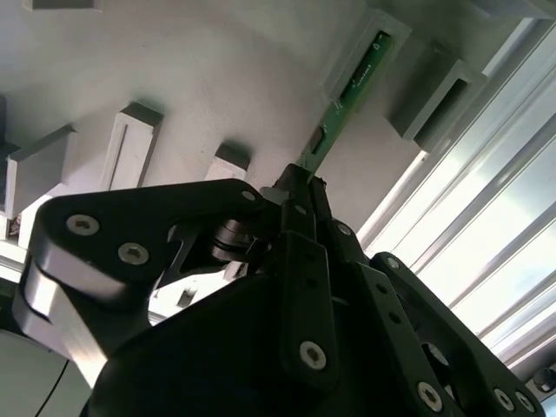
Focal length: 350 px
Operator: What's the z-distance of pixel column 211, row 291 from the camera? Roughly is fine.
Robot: It's 240 millimeters away.
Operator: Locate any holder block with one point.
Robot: column 347, row 56
